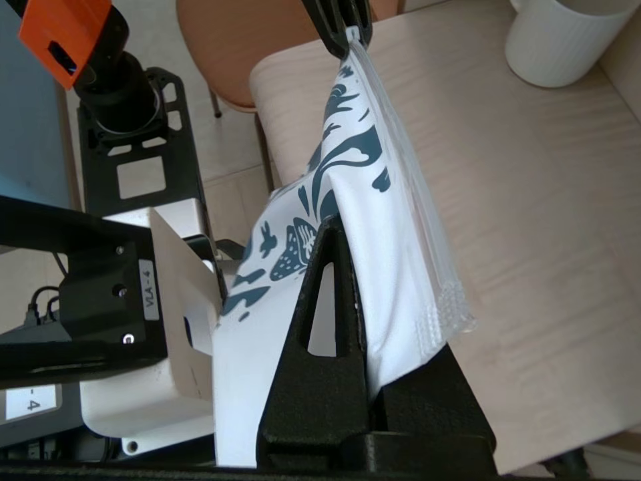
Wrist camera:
| viewer distance to point (x=242, y=146) (m) | 1.415 |
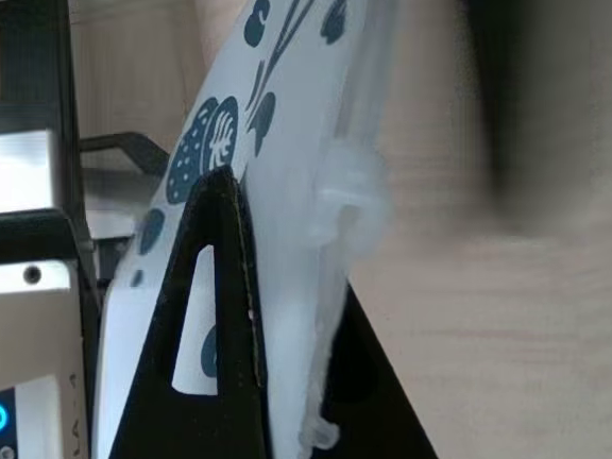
| viewer distance to point (x=414, y=82) (m) | 0.310 |
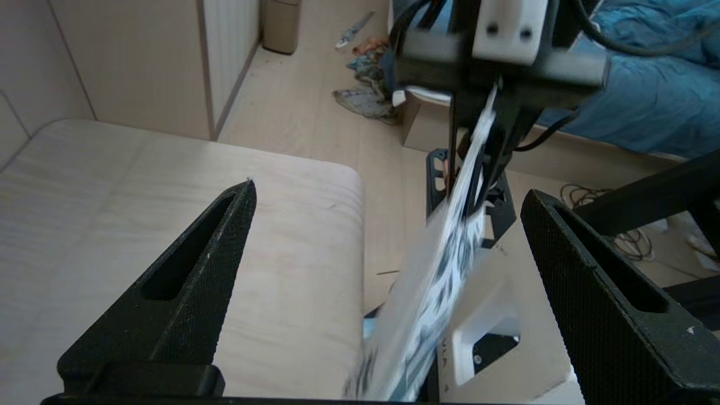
| viewer distance to point (x=115, y=233) (m) | 0.333 |
